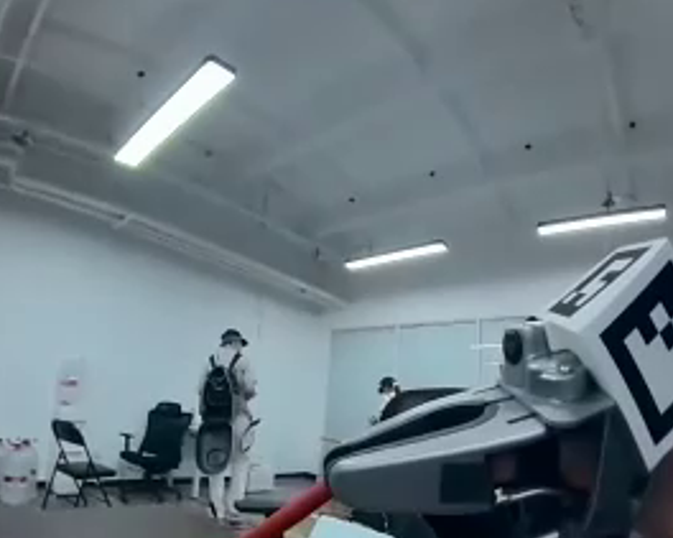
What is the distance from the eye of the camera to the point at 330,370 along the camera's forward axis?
6.074m

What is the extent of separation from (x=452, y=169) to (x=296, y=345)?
305.8 centimetres

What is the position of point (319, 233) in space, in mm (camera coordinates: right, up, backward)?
(-226, 504, -5847)

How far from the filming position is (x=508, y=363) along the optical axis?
0.237m

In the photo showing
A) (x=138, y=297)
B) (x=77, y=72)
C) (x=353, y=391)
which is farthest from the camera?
(x=353, y=391)

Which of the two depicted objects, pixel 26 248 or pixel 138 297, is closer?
pixel 26 248

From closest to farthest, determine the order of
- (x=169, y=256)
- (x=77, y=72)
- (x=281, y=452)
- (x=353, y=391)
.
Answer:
(x=77, y=72), (x=169, y=256), (x=281, y=452), (x=353, y=391)

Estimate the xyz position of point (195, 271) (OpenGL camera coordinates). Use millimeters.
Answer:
(-1643, 18, -4515)

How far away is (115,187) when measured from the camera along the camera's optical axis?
146.55 inches

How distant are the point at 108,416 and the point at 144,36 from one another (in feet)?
11.083

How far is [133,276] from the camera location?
376.9cm

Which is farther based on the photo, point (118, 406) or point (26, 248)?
point (118, 406)

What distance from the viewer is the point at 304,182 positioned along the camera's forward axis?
16.191 feet

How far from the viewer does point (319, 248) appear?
5.038m

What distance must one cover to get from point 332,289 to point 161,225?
337.9cm

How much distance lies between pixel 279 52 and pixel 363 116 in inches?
43.04

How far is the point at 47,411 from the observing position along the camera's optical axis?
8.465ft

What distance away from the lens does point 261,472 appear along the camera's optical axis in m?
4.214

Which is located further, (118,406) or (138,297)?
(138,297)

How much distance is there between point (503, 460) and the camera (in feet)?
0.539

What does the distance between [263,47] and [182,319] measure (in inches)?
112.14

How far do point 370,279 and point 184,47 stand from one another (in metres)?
4.339

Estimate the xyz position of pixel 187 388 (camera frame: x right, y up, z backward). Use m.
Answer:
(-1.598, -1.314, -3.975)
